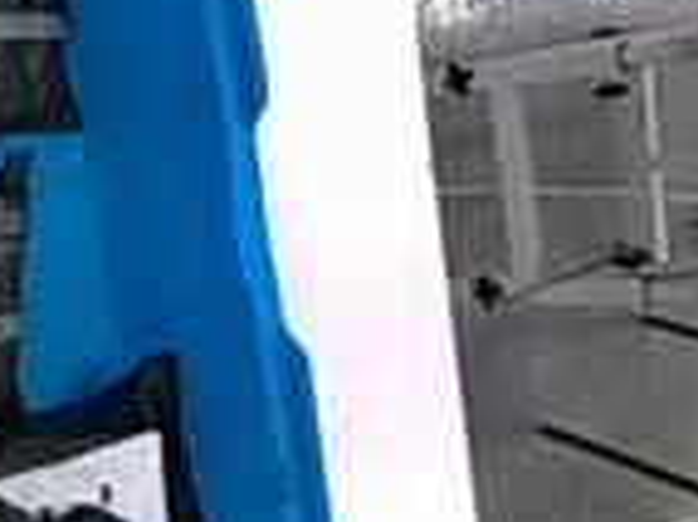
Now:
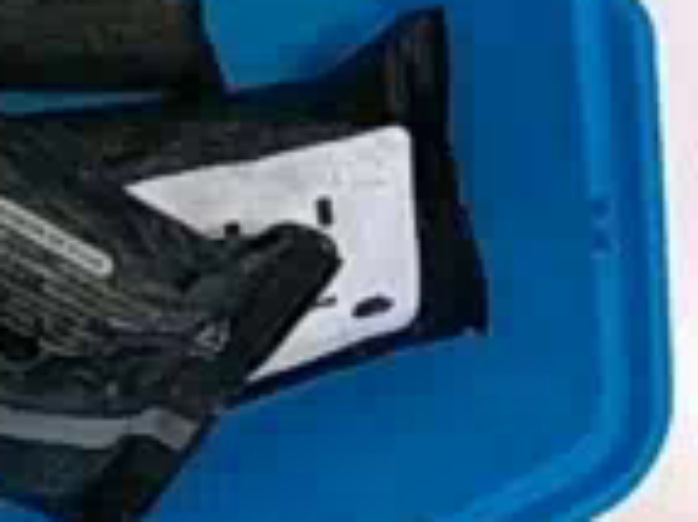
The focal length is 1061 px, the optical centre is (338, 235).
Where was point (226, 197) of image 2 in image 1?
[45, 489]
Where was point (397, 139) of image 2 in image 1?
[152, 439]
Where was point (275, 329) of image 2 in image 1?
out of view
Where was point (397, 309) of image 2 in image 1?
out of view
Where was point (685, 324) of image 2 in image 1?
out of view
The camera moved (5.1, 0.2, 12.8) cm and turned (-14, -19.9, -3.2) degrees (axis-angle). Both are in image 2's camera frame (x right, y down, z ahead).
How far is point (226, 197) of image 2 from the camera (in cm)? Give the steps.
In image 1: (45, 489)
Lens distortion: small
Corrected for the turn = (45, 489) rotated by (14, 19.9, 3.2) degrees = (419, 213)
Disparity in x = 419 - 226 = 193 px
Pixels from centre = 419 - 338 = 81 px
Depth = (focal length * move right - pixels from centre * move ahead) / disparity = (1061 * 5.1 - 81 * 12.8) / 193 = (5411.1 - 1036.8) / 193 = 4374.3 / 193 = 22.7 cm
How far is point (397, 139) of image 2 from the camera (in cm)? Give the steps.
In image 1: (152, 439)
Lens distortion: small
Corrected for the turn = (152, 439) rotated by (14, 19.9, 3.2) degrees = (522, 175)
Disparity in x = 522 - 397 = 125 px
Pixels from centre = 522 - 338 = 184 px
Depth = (focal length * move right - pixels from centre * move ahead) / disparity = (1061 * 5.1 - 184 * 12.8) / 125 = (5411.1 - 2355.2) / 125 = 3055.9 / 125 = 24.4 cm
